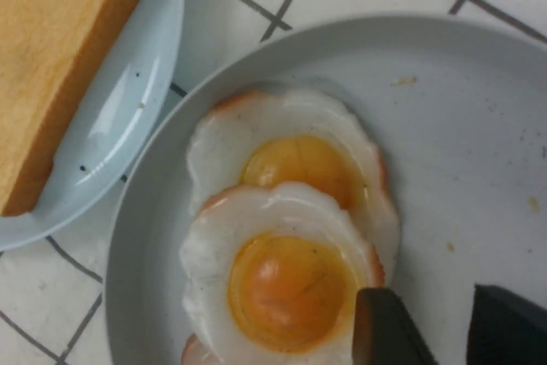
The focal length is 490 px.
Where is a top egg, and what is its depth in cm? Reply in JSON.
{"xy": [289, 290], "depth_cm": 15.4}
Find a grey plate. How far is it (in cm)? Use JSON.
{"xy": [475, 136], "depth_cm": 15.9}
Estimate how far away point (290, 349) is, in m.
0.160
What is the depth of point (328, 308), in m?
0.154
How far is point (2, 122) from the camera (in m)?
0.185
